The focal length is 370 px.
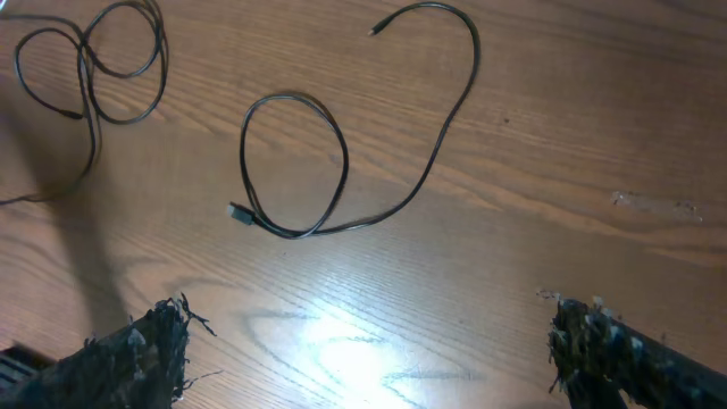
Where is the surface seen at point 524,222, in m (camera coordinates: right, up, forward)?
(0.176, -0.021, 0.395)

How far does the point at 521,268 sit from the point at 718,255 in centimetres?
17.9

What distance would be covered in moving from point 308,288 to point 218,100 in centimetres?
26.9

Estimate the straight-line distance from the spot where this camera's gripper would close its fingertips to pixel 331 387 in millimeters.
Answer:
394

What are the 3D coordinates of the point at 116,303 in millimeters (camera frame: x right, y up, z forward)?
(-341, -142, 512)

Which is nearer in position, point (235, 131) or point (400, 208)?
point (400, 208)

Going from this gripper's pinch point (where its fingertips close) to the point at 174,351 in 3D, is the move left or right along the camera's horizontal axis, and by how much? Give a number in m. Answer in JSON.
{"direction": "left", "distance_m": 0.046}

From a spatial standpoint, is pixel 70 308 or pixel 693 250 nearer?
pixel 693 250

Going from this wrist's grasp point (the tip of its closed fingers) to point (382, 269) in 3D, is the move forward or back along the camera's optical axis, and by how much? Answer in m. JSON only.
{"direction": "forward", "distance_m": 0.334}

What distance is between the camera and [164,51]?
0.501 m

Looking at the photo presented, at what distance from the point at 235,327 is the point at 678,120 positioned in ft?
1.786

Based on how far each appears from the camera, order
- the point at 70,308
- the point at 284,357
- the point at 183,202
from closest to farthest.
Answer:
the point at 284,357 → the point at 183,202 → the point at 70,308

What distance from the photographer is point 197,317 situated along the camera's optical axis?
0.482 meters

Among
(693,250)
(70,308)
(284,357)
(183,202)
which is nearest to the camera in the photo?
(693,250)

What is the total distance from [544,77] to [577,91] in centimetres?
3.6

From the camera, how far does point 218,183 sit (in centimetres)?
47.9

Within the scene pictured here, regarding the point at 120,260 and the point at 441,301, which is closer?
the point at 441,301

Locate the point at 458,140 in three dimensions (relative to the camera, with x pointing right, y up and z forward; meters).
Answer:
(0.110, 0.070, 0.412)

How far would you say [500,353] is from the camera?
398mm

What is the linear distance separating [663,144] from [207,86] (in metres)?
0.529

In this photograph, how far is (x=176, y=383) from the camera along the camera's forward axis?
92mm

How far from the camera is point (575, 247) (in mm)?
383

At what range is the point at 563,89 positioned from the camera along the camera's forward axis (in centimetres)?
38.8

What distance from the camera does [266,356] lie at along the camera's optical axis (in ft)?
1.509

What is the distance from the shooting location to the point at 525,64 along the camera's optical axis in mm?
397

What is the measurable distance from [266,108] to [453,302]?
32.5 centimetres

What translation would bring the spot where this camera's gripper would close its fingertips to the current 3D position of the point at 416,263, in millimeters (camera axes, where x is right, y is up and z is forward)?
(64, -34, 325)
